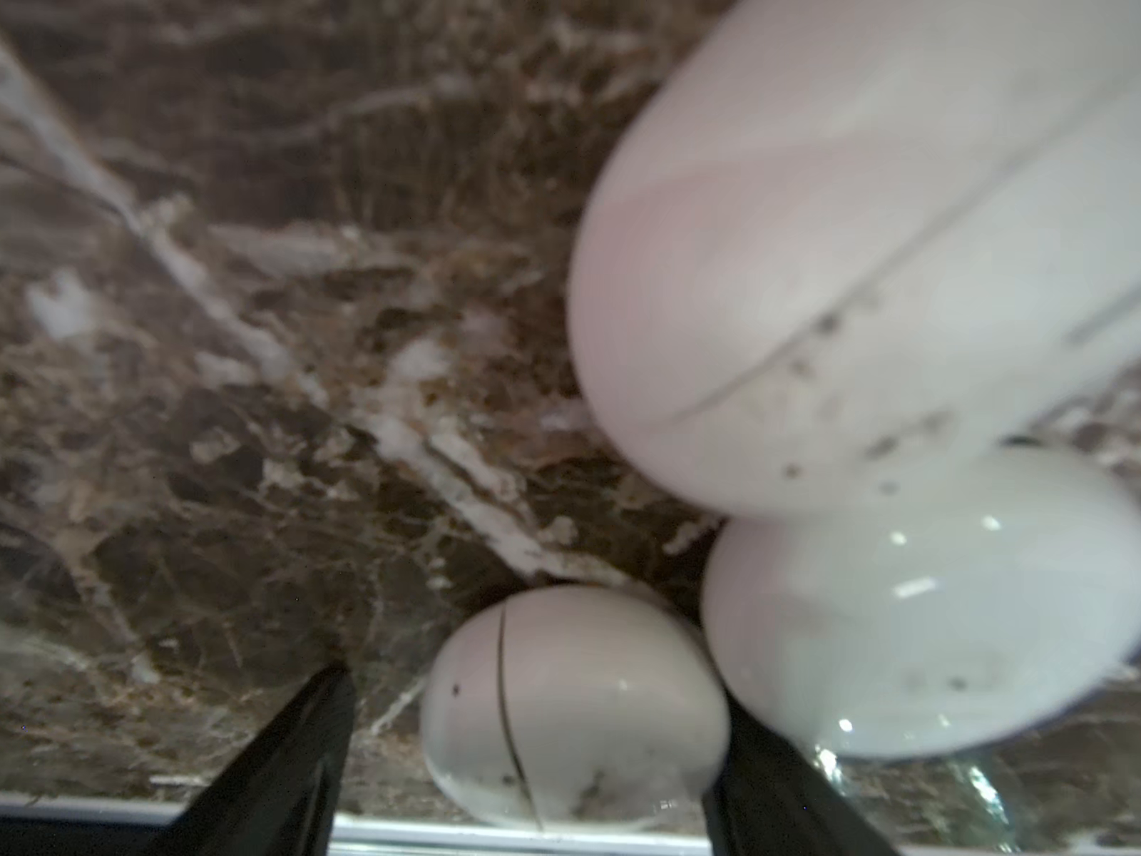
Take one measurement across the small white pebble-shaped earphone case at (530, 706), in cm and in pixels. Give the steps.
Physical size ≈ 4.5 cm
Edge pixels: (422, 703), (728, 713)
Apparent size = sqrt((728 - 422)^2 + (713 - 703)^2) = 306 px
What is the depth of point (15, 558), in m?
0.077
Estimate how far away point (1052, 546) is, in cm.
4.6
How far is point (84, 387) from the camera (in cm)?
6.0
